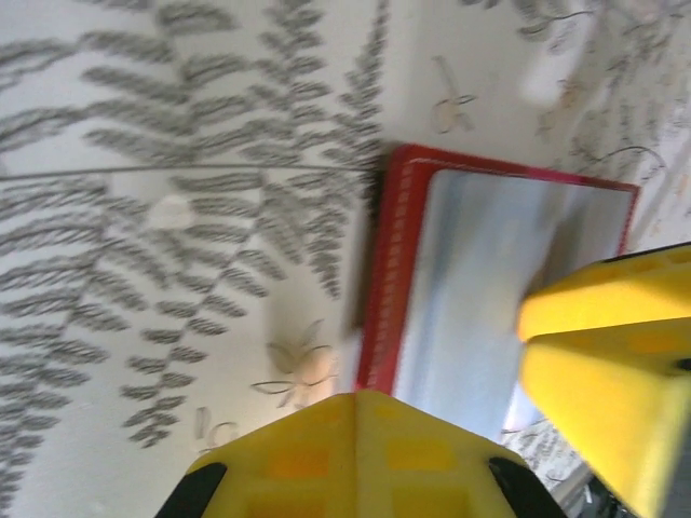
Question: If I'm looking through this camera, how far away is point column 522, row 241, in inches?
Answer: About 5.3 in.

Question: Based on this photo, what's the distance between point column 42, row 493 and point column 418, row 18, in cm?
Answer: Estimated: 11.1 cm.

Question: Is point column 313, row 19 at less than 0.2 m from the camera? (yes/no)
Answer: yes

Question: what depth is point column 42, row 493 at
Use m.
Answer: I'd say 0.066 m.

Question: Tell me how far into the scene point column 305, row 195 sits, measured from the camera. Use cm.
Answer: The camera is 8.2 cm from point column 305, row 195.

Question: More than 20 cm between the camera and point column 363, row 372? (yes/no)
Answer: no

